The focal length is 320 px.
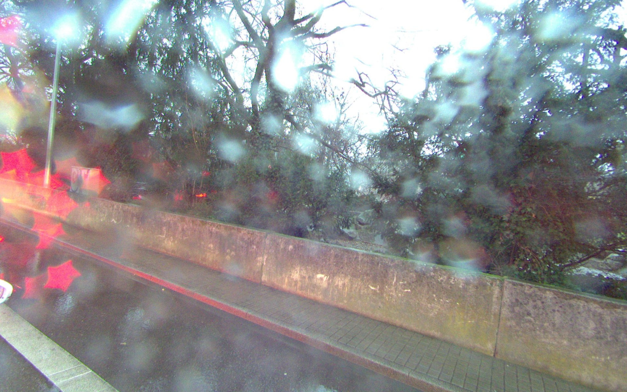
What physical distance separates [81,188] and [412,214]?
34.4 feet

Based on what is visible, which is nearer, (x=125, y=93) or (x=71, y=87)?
(x=125, y=93)

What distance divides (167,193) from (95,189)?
11.7 ft

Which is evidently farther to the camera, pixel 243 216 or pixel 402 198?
pixel 243 216

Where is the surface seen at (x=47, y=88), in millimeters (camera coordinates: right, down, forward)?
(-10333, -4345, 12470)

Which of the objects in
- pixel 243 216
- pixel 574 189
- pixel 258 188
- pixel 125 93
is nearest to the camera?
pixel 574 189

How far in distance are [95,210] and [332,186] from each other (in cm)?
597

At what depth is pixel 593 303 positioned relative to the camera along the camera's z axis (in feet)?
14.4

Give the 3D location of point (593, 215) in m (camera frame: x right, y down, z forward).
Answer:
(3.90, 0.15, 4.50)

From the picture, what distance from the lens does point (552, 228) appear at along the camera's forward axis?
5.00m

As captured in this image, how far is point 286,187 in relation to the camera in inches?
239

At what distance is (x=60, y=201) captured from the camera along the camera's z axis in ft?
29.2

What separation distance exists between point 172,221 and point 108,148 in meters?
5.08

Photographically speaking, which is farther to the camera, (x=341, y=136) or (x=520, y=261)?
(x=341, y=136)

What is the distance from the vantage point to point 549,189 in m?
5.23

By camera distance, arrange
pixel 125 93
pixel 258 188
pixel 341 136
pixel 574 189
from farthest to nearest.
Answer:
pixel 341 136 > pixel 125 93 > pixel 258 188 > pixel 574 189

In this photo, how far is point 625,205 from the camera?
4.39 meters

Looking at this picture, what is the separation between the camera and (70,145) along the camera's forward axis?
1251 centimetres

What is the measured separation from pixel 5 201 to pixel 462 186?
14235mm

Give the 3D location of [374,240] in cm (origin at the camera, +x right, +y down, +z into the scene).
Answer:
(342, 199, 1865)

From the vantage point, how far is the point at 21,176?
48.5 ft

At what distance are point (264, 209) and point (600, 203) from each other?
5407 mm

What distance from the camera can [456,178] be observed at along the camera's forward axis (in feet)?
18.6
